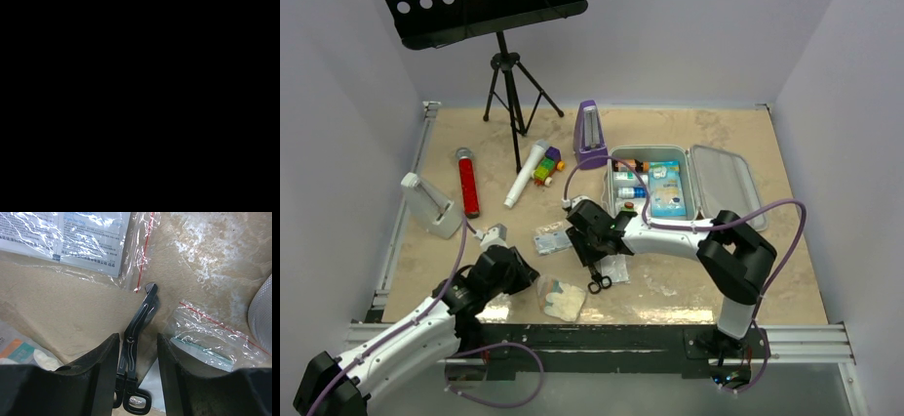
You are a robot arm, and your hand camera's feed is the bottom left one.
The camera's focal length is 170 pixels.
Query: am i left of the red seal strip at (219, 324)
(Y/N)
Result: Y
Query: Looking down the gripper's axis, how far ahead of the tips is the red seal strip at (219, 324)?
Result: 6 mm
